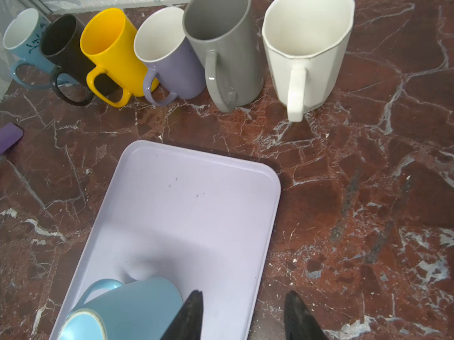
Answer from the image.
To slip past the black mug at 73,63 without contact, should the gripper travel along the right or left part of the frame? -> right
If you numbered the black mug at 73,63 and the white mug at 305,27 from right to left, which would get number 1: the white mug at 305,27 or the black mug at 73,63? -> the white mug
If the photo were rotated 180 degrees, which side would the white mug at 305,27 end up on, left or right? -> left
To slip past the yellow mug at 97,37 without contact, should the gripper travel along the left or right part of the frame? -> right
